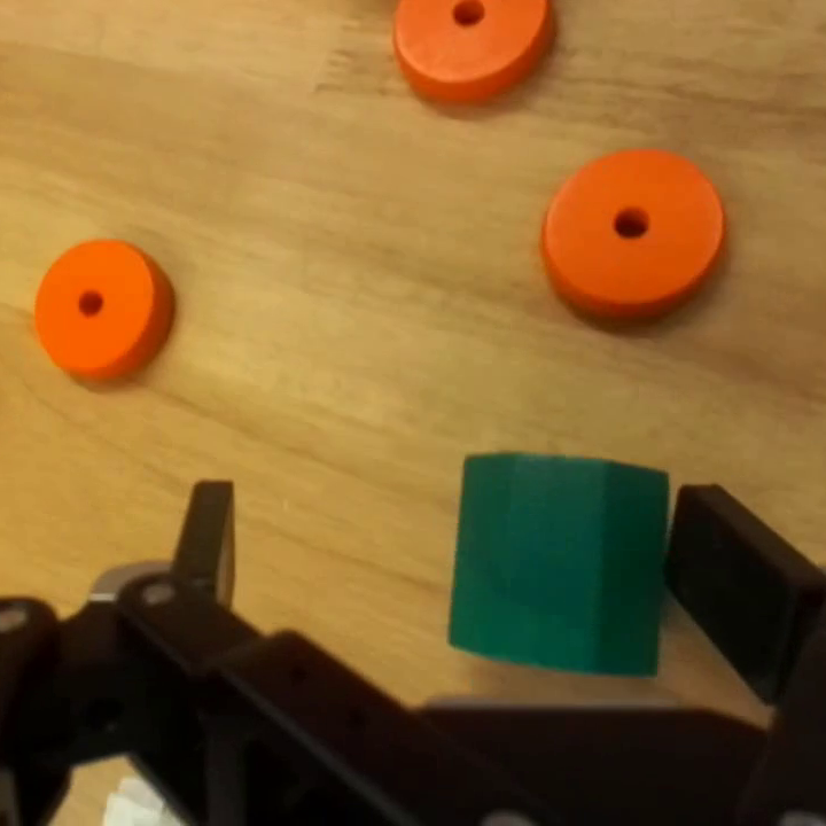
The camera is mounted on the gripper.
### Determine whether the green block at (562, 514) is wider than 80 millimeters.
no

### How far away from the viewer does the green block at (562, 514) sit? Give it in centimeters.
15.2 centimeters

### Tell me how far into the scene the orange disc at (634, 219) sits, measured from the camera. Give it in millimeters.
183 millimeters

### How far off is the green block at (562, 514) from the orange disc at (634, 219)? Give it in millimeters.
73 millimeters

